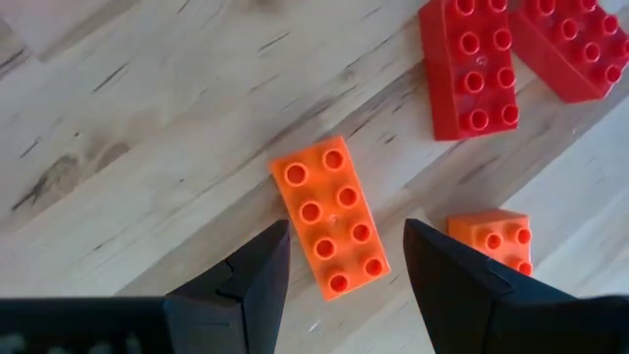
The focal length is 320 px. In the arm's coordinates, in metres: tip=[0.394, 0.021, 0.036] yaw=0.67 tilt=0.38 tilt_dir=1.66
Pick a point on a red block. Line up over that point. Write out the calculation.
Red block: pixel (466, 34)
Going straight down, the gripper lands at: (333, 220)
Gap right in the picture ≈ 0.054 m
Gap up in the picture ≈ 0.077 m
Picture right, in the arm's axes = (cos(yaw), sin(yaw)) = (cos(0.67), sin(0.67)) = (0.784, 0.621)
Picture up, in the arm's axes = (-sin(yaw), cos(yaw)) = (-0.621, 0.784)
Move = gap right × picture right + gap up × picture up = 0.054 × (0.784, 0.621) + 0.077 × (-0.621, 0.784) = (-0.005, 0.094) m
Goal = tip + move = (0.394, 0.021) + (-0.005, 0.094) = (0.389, 0.115) m
Length of the move = √((-0.005)² + 0.094²) = 0.094 m
Already lined up (within 0.02 m)? 0.094 ≥ 0.02, so no
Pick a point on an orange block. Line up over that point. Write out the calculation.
Orange block: pixel (313, 173)
Going straight down, the gripper lands at: (333, 220)
Gap right in the picture ≈ -0.009 m
Gap up in the picture ≈ 0.019 m
Picture right, in the arm's axes = (cos(yaw), sin(yaw)) = (cos(0.67), sin(0.67)) = (0.784, 0.621)
Picture up, in the arm's axes = (-sin(yaw), cos(yaw)) = (-0.621, 0.784)
Move = gap right × picture right + gap up × picture up = -0.009 × (0.784, 0.621) + 0.019 × (-0.621, 0.784) = (-0.019, 0.009) m
Goal = tip + move = (0.394, 0.021) + (-0.019, 0.009) = (0.375, 0.030) m
Length of the move = √((-0.019)² + 0.009²) = 0.021 m
Already lined up (within 0.02 m)? 0.021 ≥ 0.02, so no
